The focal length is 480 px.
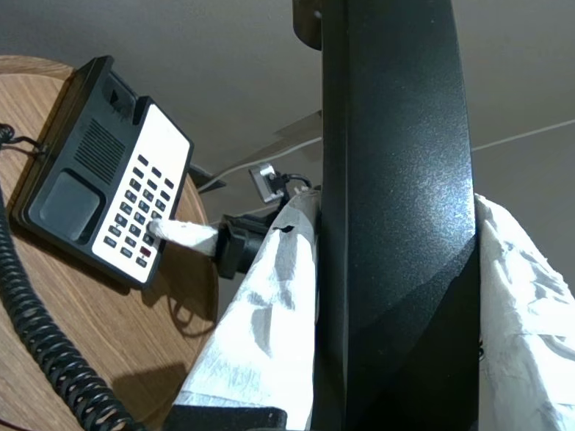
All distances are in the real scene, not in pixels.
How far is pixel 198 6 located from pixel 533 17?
0.47 meters

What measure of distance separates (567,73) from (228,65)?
59.6 cm

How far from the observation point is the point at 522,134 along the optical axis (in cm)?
99.7

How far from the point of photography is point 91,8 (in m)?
0.60

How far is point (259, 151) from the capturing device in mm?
1018

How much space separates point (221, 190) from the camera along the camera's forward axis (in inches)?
47.38

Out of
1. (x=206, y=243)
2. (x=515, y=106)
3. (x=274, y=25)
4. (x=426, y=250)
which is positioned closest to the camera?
(x=426, y=250)

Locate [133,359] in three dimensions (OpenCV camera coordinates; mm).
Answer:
(-164, 156, 534)

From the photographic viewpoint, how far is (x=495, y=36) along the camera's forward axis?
2.314 feet

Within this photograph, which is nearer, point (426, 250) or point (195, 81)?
point (426, 250)

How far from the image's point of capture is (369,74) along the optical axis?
105mm

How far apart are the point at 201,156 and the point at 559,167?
74.2 cm

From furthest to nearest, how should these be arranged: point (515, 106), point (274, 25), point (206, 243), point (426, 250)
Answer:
1. point (515, 106)
2. point (274, 25)
3. point (206, 243)
4. point (426, 250)

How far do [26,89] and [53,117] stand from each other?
1.31 inches

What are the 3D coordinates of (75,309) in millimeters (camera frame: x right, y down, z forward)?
(-204, 92, 489)

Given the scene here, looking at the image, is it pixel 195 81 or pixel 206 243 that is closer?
pixel 206 243

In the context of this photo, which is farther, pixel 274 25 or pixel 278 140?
pixel 278 140

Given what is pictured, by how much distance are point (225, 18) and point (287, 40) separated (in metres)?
0.10

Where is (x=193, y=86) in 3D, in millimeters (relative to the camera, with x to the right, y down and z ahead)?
(-143, -201, 777)

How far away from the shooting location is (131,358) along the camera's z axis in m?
0.53

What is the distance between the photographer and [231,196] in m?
1.25

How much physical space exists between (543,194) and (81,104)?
0.84 m

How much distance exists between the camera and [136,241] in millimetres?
532
